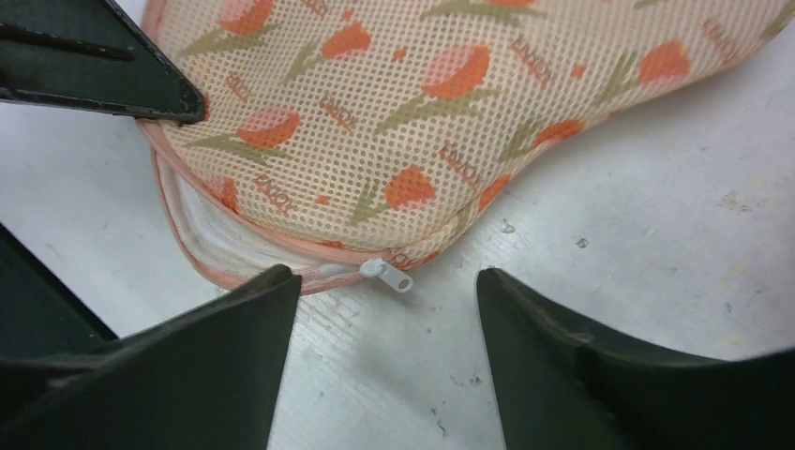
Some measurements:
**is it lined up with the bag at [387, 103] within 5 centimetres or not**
Yes

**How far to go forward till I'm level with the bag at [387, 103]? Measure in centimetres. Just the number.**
7.1

